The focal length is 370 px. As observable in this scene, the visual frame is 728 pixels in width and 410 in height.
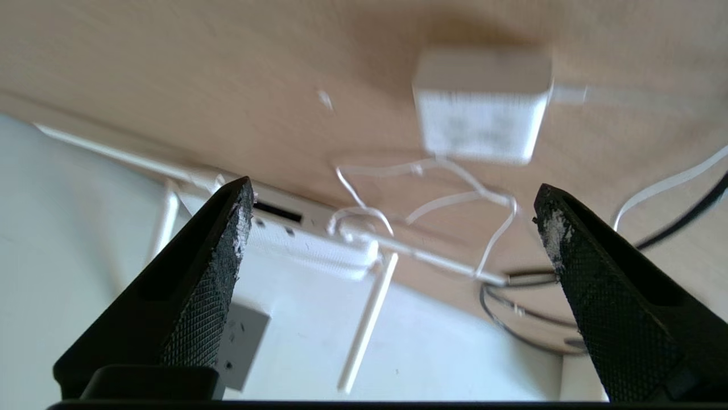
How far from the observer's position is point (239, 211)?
0.337ft

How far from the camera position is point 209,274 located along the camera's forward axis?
0.082 meters

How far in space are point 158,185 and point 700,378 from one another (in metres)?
0.494

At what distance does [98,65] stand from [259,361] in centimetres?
33.4

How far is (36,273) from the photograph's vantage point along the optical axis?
37.4cm

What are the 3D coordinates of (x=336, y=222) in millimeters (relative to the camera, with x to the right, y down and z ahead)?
(-24, 11, 324)

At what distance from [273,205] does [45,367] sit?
11.07 inches

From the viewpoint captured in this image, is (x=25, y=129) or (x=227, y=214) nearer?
(x=227, y=214)

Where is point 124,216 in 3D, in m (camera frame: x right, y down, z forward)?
(-0.275, 0.007, 0.419)

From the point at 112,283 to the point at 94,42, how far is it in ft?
0.879

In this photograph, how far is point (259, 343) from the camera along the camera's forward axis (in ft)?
1.396

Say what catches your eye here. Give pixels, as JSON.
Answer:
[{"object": "adapter", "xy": [482, 105]}]

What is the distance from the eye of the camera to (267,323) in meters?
0.434

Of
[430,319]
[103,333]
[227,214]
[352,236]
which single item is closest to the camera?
[103,333]

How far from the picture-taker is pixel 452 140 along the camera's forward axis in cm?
16.4

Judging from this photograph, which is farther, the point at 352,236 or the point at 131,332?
the point at 352,236

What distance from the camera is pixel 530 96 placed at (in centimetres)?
13.8

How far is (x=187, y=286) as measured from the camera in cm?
7.4
